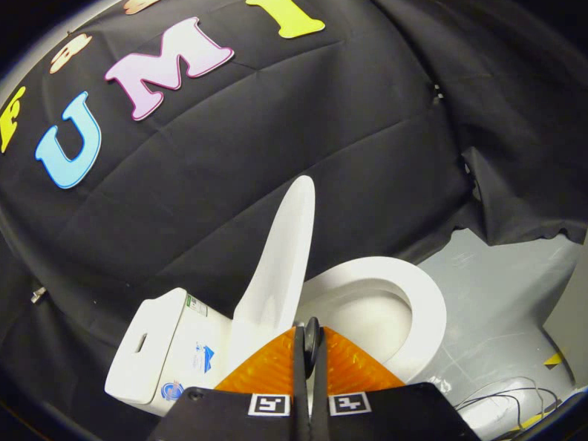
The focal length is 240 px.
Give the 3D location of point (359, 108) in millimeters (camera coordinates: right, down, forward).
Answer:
(196, -403, 661)

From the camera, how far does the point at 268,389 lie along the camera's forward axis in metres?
0.072

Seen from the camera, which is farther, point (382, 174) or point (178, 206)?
point (382, 174)

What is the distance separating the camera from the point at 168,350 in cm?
37.7

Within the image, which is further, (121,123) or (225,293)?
(225,293)

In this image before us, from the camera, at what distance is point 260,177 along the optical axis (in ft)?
2.287

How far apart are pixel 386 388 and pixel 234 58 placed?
2.648 feet

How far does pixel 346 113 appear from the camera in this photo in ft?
2.177

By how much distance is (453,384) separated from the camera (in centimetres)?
37.2

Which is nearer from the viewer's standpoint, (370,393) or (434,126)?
(370,393)

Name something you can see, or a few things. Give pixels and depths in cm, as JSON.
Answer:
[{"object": "floor", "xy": [497, 304], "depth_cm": 49.2}]

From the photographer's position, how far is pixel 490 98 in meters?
0.477

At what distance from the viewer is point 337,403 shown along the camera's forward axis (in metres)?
0.058

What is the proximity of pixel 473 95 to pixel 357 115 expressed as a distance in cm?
42.2

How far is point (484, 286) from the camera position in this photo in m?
0.576

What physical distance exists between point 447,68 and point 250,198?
82.8 centimetres

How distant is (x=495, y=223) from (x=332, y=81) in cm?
86.9

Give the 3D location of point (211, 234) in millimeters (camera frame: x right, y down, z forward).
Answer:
(-259, 49, 729)
